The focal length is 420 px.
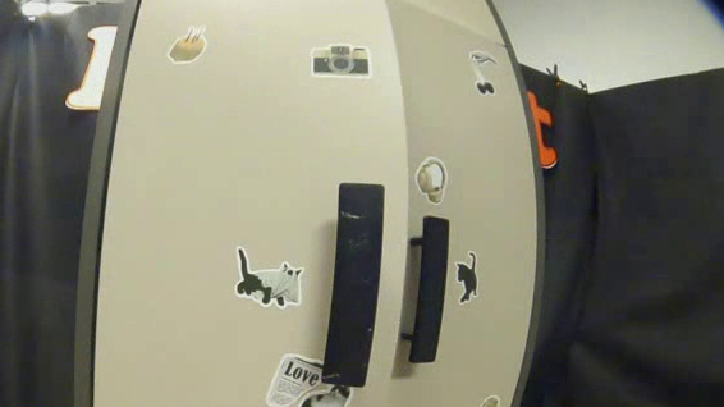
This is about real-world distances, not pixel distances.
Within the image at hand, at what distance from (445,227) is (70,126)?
0.74 m

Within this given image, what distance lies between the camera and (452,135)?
1.890 ft

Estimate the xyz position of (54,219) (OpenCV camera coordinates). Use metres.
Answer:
(-0.592, 0.015, 0.635)

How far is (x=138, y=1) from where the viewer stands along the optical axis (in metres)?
0.44

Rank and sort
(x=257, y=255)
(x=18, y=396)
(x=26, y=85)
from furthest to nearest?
1. (x=26, y=85)
2. (x=18, y=396)
3. (x=257, y=255)

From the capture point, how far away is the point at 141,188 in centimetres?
37.5

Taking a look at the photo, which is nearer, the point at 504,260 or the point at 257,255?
the point at 257,255

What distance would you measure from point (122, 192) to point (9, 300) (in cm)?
50.9

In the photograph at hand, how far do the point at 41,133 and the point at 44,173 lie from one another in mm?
102

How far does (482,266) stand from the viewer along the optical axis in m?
0.57

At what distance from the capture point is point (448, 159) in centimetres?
56.7

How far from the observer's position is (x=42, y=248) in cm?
61.1

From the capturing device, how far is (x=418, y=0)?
581 mm

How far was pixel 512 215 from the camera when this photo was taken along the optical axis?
0.60m

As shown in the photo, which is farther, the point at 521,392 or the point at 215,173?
the point at 521,392

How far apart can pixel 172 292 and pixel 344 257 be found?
174 mm

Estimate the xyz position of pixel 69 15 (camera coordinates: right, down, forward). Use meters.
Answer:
(-0.613, -0.564, 0.710)

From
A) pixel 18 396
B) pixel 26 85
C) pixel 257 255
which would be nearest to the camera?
pixel 257 255

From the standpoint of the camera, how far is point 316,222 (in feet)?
1.25

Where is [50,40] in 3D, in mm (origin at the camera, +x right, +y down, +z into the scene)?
(-643, -481, 679)

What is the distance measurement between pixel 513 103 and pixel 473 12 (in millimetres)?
179

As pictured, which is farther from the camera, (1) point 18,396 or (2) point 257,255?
(1) point 18,396

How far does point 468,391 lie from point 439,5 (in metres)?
0.65
